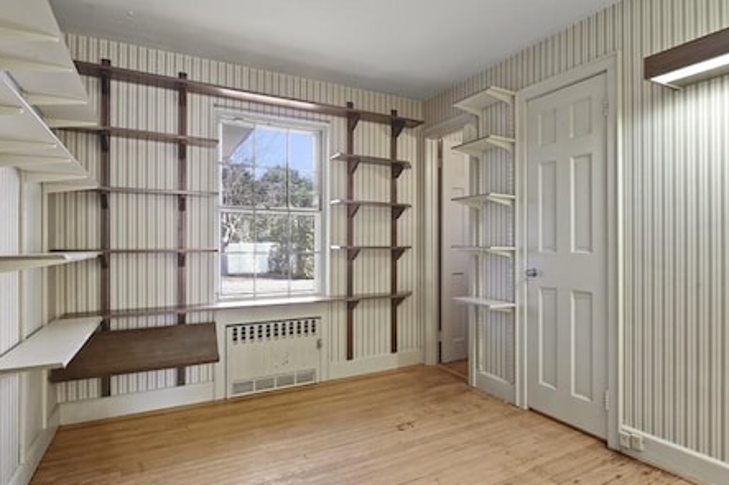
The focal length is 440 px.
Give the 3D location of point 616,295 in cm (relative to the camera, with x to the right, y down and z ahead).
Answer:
(159, 33, 256)

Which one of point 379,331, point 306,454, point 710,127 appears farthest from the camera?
point 379,331

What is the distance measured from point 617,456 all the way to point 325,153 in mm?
3419

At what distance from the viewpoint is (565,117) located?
296 cm

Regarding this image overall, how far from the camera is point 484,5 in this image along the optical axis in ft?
9.04

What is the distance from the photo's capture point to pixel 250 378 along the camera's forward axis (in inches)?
155

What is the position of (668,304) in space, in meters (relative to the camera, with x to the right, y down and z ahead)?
(1.75, 0.36, 2.29)

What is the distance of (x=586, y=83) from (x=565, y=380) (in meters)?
2.07

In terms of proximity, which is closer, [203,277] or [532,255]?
[532,255]

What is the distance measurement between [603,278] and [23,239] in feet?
11.2

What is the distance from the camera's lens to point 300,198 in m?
4.28

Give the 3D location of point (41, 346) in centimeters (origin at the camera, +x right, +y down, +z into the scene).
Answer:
(-160, 53, 248)

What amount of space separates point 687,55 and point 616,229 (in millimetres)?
1054

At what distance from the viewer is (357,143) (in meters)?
4.40

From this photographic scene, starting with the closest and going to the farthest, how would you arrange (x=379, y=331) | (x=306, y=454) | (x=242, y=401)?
(x=306, y=454), (x=242, y=401), (x=379, y=331)

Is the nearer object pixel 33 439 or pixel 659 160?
pixel 659 160

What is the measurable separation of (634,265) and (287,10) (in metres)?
2.76

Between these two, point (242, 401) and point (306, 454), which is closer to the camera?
point (306, 454)

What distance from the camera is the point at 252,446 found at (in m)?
2.94

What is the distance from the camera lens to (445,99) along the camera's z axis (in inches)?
171

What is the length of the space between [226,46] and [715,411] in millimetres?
4043

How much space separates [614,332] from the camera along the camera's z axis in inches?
102

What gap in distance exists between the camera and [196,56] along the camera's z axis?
12.5 feet
